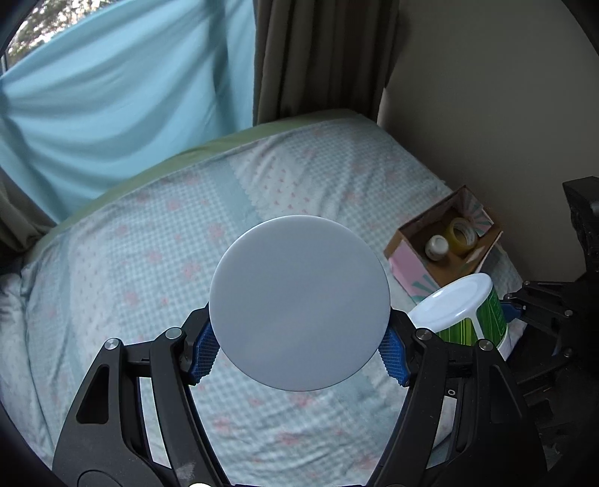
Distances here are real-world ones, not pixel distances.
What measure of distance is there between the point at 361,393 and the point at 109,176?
1147mm

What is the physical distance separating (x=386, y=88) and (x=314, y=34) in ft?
1.390

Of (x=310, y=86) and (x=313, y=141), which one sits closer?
(x=313, y=141)

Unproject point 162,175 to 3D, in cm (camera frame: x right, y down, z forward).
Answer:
(-42.0, -16.7, 60.3)

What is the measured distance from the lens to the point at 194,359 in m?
0.066

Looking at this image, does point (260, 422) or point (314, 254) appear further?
point (260, 422)

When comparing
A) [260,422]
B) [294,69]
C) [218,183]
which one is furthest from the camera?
[294,69]

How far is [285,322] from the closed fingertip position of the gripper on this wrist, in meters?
0.053

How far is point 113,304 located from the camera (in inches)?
15.45

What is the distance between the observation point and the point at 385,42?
0.638 m

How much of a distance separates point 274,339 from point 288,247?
0.114ft

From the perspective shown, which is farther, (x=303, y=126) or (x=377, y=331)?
(x=303, y=126)

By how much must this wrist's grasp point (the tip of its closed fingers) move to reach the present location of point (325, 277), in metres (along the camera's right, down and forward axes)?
(0.009, -0.017, -0.048)

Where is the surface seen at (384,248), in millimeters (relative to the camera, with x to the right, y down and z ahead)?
(200, 45, 519)

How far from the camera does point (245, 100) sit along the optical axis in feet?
2.714

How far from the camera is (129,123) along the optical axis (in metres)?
0.638

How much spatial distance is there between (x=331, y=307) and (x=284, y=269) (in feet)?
0.072

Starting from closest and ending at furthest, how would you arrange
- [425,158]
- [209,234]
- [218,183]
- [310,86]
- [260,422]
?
[260,422], [209,234], [218,183], [310,86], [425,158]

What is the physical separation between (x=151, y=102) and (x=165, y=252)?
0.608 metres

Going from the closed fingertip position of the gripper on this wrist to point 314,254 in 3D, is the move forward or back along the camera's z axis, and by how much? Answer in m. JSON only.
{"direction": "back", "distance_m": 0.046}

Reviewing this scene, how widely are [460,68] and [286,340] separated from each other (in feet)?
3.079

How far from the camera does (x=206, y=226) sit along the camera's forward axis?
528 millimetres

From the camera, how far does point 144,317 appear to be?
1.280 ft

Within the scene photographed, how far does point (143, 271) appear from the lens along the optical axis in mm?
448

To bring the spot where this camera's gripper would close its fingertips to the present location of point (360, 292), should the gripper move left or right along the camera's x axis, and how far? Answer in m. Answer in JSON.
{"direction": "right", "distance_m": 0.023}

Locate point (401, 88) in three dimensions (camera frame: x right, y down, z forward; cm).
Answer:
(43.5, -60.7, 78.4)

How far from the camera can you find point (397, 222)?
559 mm
